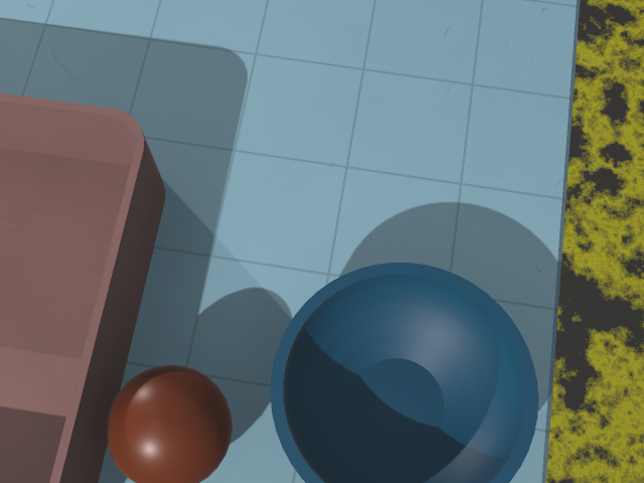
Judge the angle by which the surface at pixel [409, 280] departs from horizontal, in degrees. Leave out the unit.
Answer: 80
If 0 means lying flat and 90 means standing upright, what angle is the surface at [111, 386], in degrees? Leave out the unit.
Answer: 90
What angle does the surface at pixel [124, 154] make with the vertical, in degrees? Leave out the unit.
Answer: 0
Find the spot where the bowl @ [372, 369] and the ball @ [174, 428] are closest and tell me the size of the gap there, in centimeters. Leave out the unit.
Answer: 1.5
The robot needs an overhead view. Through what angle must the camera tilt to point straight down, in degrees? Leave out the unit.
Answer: 21
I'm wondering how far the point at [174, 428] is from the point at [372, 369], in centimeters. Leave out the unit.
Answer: 8.2
